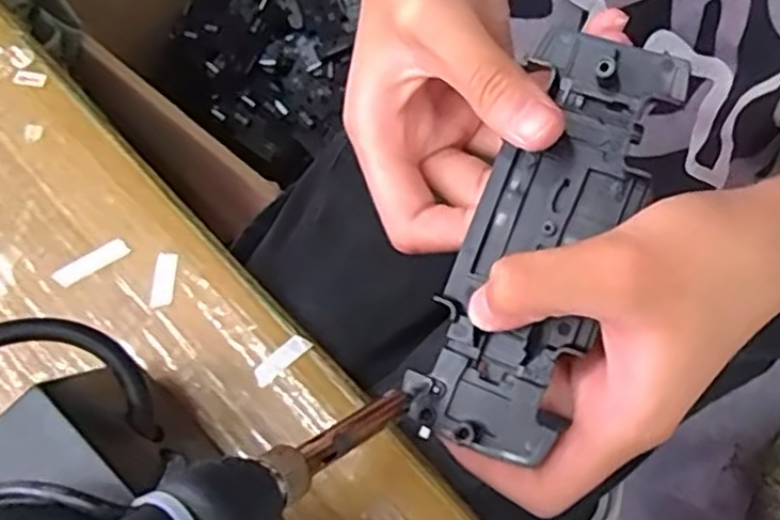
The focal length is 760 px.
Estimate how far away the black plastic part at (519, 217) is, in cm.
22.5
